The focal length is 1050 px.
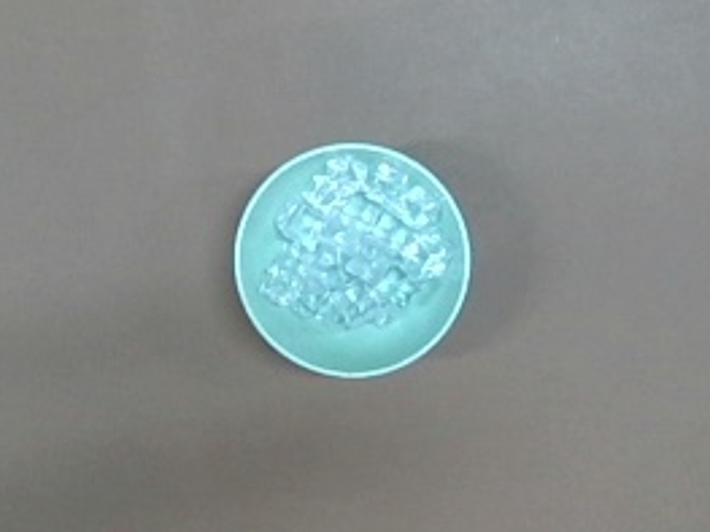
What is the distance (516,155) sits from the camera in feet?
2.075

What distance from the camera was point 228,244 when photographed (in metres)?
0.649

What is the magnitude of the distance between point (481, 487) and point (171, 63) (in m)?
0.325

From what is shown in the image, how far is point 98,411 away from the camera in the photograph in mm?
667

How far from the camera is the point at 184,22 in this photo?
0.634m

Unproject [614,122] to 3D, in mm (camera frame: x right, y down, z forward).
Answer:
(158, -87, 627)

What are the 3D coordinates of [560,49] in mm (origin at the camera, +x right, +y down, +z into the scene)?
(124, -130, 623)

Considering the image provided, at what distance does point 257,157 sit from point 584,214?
20.2cm

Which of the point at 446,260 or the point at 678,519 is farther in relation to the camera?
the point at 678,519

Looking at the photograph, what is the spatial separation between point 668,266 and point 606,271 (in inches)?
1.53

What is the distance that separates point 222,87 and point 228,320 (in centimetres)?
14.2

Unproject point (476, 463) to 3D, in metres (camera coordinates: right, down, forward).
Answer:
(0.078, 0.125, 0.659)

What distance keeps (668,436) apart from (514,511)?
109 millimetres

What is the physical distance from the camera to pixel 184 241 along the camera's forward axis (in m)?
0.650

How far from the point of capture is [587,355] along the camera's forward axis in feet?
2.119

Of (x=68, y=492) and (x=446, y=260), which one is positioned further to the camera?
(x=68, y=492)

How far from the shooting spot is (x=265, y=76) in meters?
0.635

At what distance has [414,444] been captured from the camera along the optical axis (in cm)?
65.9

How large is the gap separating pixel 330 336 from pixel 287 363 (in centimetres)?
4.9

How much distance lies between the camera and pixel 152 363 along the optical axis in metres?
0.661
